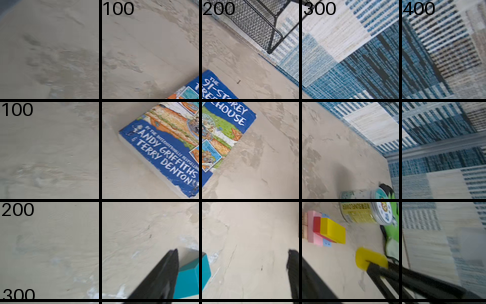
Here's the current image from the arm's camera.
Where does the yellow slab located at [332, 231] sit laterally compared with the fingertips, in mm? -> Compared with the fingertips, the yellow slab located at [332, 231] sits off to the side by 195 mm to the right.
